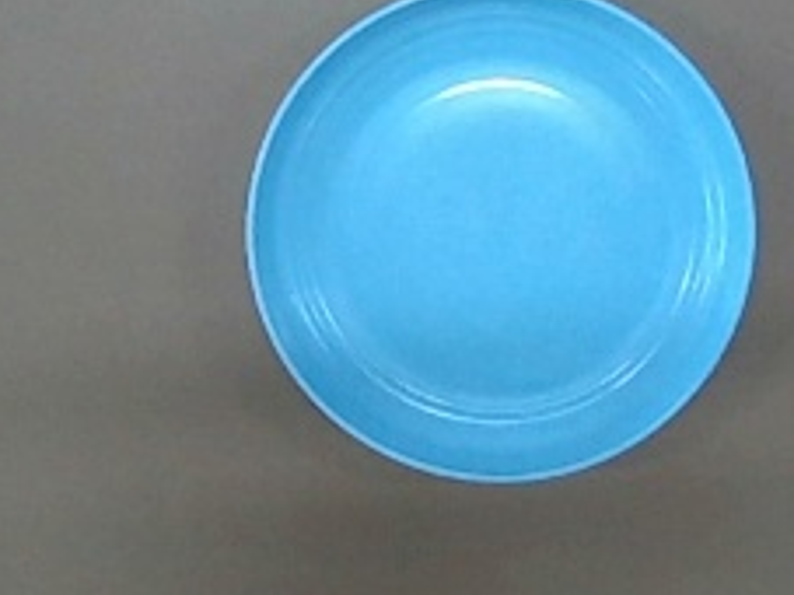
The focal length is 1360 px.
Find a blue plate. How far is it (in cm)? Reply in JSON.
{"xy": [501, 197], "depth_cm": 55.0}
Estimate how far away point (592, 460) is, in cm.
53.9
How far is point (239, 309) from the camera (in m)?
0.559
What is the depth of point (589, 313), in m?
0.552
